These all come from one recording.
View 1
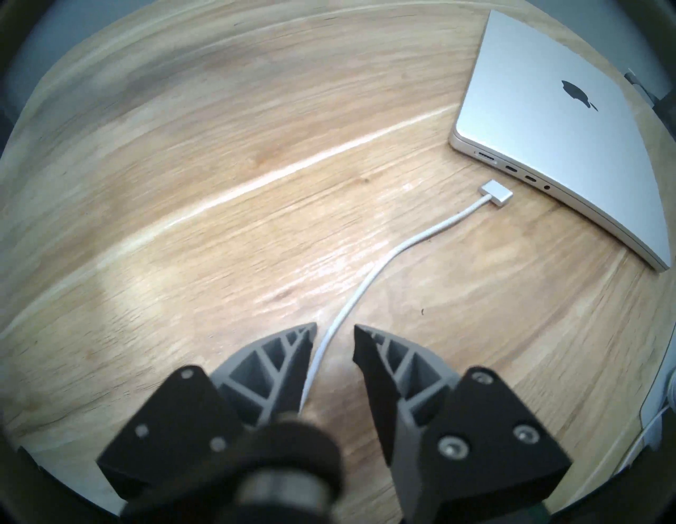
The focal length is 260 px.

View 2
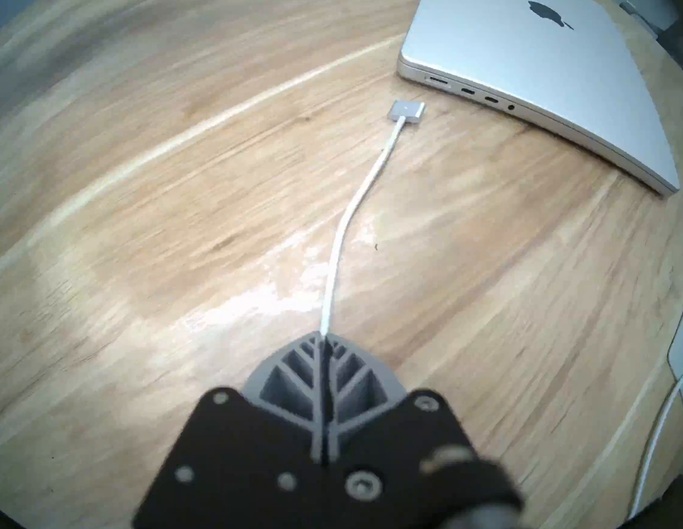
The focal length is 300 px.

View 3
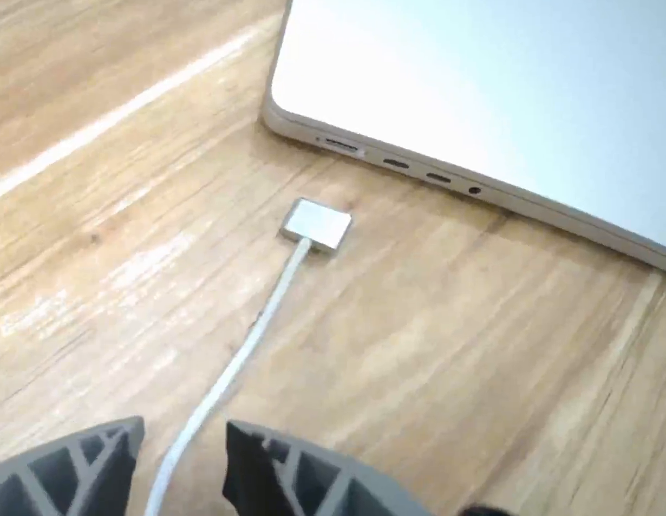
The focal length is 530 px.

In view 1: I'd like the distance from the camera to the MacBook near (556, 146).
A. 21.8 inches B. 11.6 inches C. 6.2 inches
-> C.
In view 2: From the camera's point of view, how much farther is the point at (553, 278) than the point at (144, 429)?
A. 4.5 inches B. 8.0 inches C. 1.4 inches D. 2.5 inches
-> C.
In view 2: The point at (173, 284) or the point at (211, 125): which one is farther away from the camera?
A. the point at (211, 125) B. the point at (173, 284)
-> A.
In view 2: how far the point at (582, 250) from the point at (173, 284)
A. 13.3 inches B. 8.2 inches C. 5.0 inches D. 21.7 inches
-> B.
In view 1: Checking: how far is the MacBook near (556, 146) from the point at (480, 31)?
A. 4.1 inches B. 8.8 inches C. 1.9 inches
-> B.
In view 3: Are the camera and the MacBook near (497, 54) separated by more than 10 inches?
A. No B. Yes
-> A.
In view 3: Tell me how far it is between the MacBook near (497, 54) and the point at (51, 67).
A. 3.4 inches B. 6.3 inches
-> B.
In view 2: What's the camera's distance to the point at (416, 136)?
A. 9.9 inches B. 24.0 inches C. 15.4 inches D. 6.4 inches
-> D.
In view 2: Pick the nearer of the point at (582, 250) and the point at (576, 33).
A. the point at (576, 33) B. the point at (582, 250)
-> B.
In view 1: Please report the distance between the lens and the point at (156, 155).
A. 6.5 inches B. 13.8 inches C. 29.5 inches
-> A.
